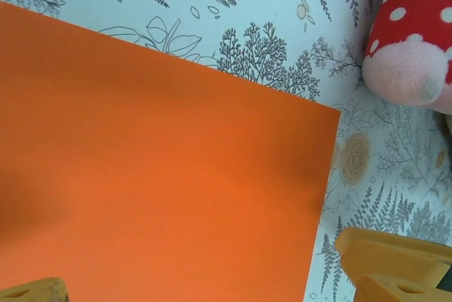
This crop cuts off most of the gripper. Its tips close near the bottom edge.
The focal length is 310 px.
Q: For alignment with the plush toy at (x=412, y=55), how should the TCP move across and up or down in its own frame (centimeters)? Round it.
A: right by 11, then up by 6
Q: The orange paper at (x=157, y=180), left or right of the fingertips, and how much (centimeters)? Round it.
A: left by 2
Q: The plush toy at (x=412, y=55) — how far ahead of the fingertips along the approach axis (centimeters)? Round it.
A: 11
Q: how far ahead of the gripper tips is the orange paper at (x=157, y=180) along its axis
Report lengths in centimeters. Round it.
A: 6
